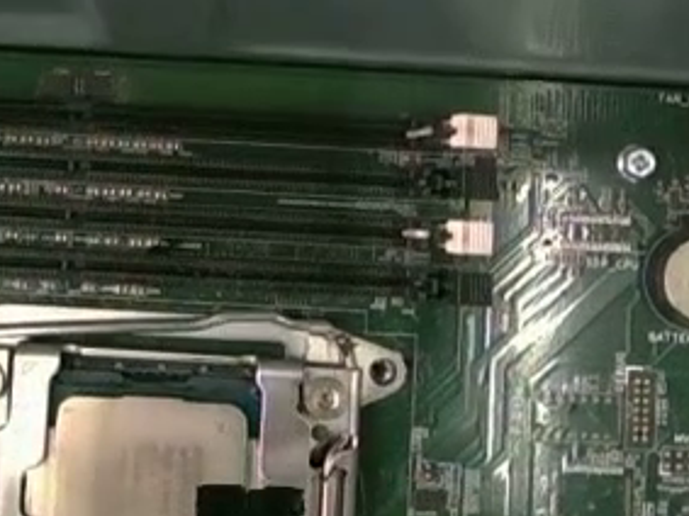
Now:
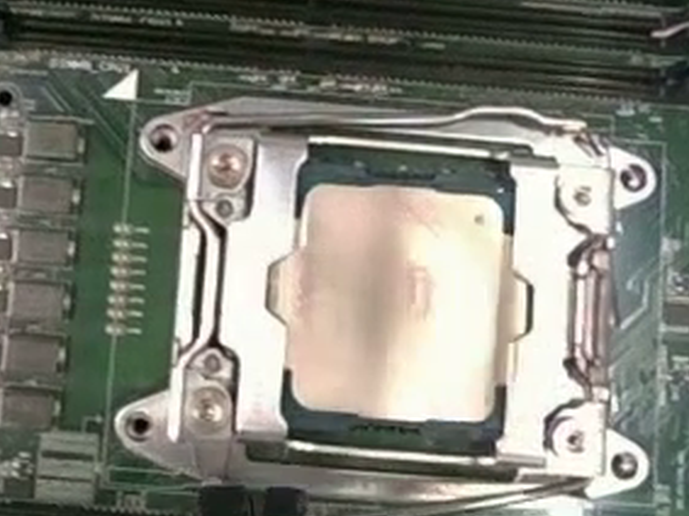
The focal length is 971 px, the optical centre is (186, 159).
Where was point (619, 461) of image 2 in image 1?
out of view
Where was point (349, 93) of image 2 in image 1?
[108, 296]
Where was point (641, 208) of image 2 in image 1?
[391, 400]
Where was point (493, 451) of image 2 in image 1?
out of view
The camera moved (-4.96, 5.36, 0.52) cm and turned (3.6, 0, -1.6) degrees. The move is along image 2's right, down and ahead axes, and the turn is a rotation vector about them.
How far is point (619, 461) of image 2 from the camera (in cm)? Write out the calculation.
Match in image 1: out of view, so can't triangulate
Depth ≈ 18.7 cm
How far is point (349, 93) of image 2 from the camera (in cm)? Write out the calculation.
Match in image 1: (108, 296)
Lens distortion: small
Corrected for the turn = (108, 296) rotated by (-3.6, 0, 1.6) degrees = (102, 357)
Parallax in y = 357 - 93 = 264 px
Pixels from centre = 357 - 159 = 198 px
Depth = (focal length · move down - pixels from centre · move ahead) / parallax = (971 · 5.36 - 198 · 0.52) / 264 = (5204.56 - 102.96) / 264 = 5101.6 / 264 = 19.3 cm
